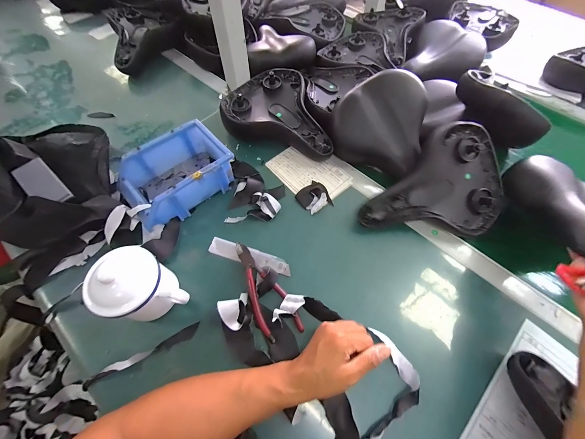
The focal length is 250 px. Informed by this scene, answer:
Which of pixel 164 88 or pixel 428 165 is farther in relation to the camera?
pixel 164 88

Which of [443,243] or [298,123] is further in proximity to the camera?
[298,123]

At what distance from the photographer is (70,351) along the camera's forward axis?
0.403m

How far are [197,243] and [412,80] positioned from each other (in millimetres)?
475

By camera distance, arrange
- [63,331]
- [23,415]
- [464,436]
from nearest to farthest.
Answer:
[464,436], [63,331], [23,415]

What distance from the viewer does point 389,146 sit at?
1.484ft

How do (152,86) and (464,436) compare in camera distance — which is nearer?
(464,436)

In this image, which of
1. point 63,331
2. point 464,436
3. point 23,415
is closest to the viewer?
point 464,436

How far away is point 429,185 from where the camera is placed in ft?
1.337

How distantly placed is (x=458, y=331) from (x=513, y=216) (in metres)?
0.211

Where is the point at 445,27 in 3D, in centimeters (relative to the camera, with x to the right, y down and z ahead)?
(40.4, -50.6, 65.4)

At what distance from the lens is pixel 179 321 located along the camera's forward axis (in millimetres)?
359

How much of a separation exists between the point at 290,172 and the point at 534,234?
0.415 m

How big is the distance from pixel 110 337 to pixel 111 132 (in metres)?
0.413

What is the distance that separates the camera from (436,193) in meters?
0.416

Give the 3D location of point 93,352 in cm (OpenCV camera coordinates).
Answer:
(-34.4, 23.1, 42.9)

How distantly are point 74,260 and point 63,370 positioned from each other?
467 millimetres

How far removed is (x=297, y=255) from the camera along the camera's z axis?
1.402ft

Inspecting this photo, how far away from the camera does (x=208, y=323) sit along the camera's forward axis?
36.0cm

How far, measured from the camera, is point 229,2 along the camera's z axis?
0.425m

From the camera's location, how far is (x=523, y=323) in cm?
38.5

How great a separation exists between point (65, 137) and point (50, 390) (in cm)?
63.8

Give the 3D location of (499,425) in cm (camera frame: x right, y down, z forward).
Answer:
(26.2, 26.0, 31.3)
